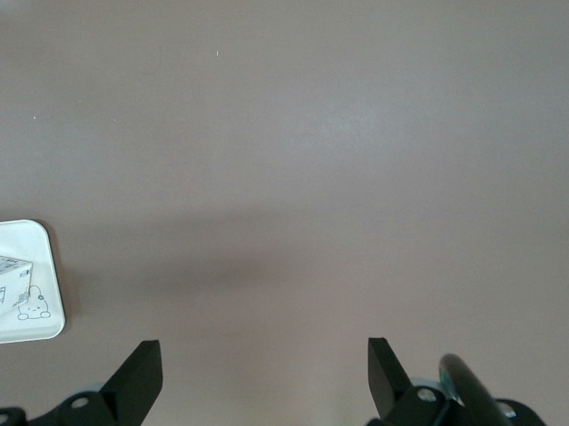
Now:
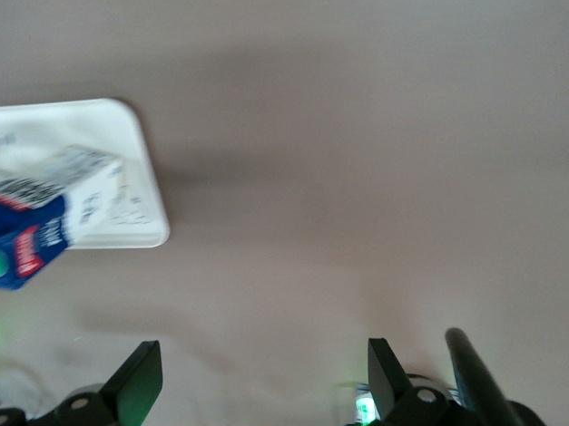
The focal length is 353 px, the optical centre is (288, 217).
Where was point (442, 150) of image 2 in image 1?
[262, 245]
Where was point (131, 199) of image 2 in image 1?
[36, 297]
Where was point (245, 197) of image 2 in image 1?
[128, 289]
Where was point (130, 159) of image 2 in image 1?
[39, 264]
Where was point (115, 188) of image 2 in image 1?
[23, 286]
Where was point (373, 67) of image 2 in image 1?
[208, 195]
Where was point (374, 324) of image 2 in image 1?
[244, 399]
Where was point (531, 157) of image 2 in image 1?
[322, 247]
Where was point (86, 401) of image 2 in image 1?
on the gripper
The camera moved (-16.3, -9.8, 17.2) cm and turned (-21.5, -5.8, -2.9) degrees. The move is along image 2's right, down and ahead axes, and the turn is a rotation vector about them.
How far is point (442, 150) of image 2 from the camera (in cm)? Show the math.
Same point in image 1: (262, 245)
Lens distortion: small
Corrected for the turn = (262, 245) rotated by (21.5, 5.8, 2.9) degrees = (300, 109)
Parallax in x = 300 − 442 = -142 px
Pixels from centre = 300 − 288 = 12 px
Depth = (focal length × move right − pixels from centre × move ahead) / parallax = (353 × (-16.3) − 12 × 17.2) / (-142) = (-5753.9 − 206.4) / (-142) = -5960.3 / (-142) = 42.0 cm
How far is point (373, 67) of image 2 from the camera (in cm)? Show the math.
Same point in image 1: (208, 195)
Lens distortion: small
Corrected for the turn = (208, 195) rotated by (21.5, 5.8, 2.9) degrees = (244, 50)
Parallax in x = 244 − 373 = -129 px
Pixels from centre = 244 − 288 = -44 px
Depth = (focal length × move right − pixels from centre × move ahead) / parallax = (353 × (-16.3) − (-44) × 17.2) / (-129) = (-5753.9 − (-756.8)) / (-129) = -4997.1 / (-129) = 38.7 cm
